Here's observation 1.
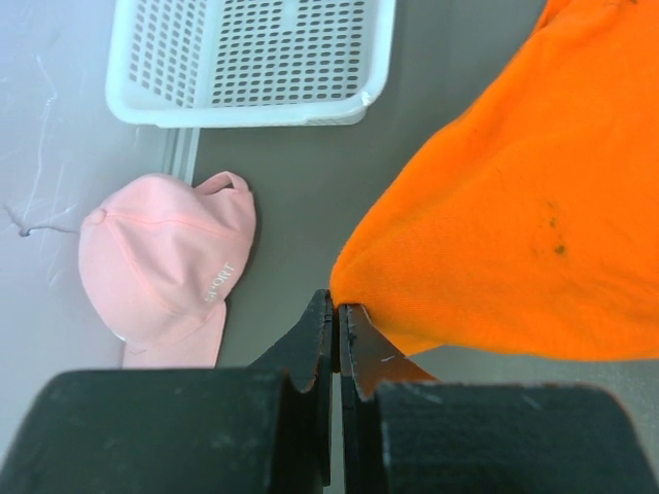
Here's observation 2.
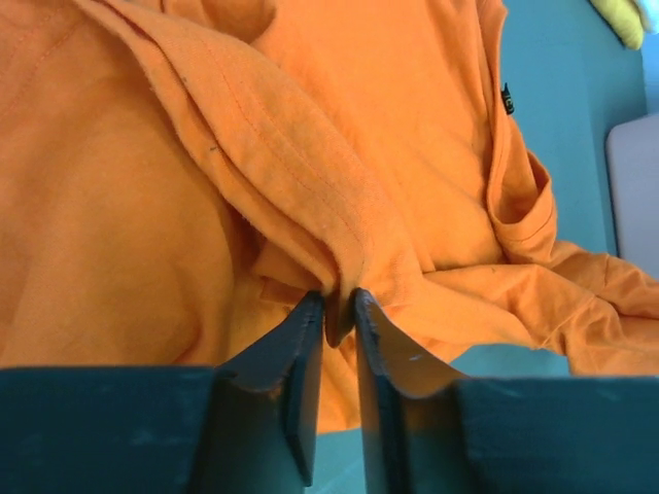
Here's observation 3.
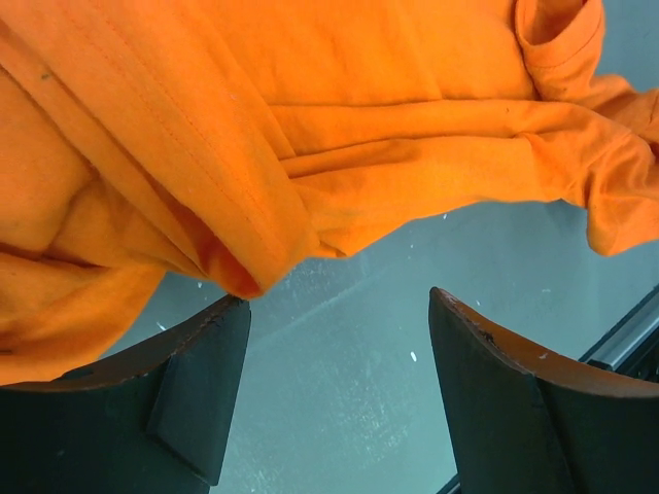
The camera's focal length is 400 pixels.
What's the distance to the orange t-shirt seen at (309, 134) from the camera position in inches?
7.2 inches.
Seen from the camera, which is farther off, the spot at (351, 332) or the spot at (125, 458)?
The spot at (351, 332).
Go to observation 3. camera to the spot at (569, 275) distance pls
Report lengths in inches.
13.1 inches.
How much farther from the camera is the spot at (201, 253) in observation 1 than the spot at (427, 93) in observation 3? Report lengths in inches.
6.6 inches.
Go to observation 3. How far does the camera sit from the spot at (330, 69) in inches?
7.3 inches.
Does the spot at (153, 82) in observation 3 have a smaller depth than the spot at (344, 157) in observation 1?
Yes.
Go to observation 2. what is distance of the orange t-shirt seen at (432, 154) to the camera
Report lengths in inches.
9.8 inches.
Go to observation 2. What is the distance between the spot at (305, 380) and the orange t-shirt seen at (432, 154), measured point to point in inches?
7.9 inches.
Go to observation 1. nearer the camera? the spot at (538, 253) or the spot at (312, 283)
The spot at (538, 253).
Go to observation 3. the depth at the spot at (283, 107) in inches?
6.9 inches.
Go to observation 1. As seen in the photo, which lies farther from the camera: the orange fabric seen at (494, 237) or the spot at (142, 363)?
The spot at (142, 363).
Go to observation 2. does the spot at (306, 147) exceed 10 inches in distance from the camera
No.
